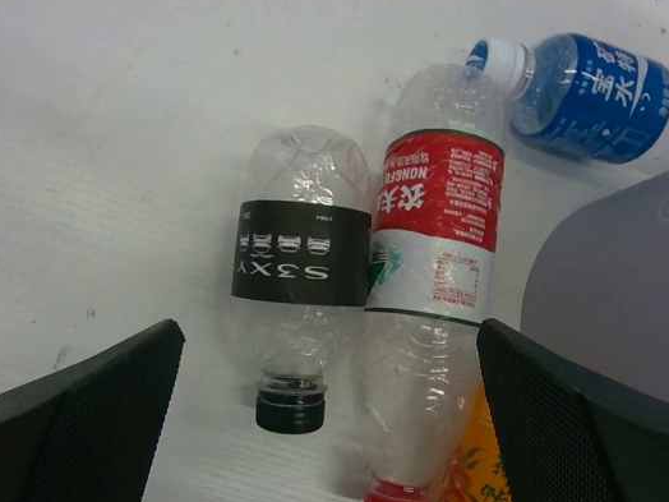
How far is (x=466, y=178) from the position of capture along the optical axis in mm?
226

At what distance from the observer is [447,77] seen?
24.3cm

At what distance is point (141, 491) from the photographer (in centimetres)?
12.4

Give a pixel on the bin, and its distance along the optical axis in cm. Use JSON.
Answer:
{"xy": [649, 285], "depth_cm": 22.4}

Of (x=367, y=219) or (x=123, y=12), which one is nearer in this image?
(x=367, y=219)

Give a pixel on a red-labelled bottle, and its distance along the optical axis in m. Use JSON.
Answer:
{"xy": [429, 285], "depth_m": 0.217}

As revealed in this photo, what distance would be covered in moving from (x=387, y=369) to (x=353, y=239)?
62 millimetres

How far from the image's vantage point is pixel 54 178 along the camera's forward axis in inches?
9.29

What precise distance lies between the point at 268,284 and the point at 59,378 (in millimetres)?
106

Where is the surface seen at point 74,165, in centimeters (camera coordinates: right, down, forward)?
(-12.3, -4.0, 23.9)

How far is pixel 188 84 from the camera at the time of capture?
0.855 feet

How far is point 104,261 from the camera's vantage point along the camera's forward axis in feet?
0.78

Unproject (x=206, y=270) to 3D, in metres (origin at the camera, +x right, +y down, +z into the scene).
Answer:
(-0.064, 0.010, 0.249)

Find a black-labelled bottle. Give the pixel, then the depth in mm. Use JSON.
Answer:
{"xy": [301, 272], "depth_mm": 203}

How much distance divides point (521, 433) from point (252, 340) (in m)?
0.14

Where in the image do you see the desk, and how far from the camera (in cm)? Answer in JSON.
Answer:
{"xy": [87, 119], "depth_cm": 24.4}

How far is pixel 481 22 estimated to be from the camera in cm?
32.2

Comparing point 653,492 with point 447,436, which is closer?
point 653,492

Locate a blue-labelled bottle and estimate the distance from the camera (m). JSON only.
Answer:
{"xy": [585, 87], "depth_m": 0.264}

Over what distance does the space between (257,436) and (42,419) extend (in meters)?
0.17

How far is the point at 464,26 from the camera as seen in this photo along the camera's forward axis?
31.7cm

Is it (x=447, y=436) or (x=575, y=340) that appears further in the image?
(x=575, y=340)
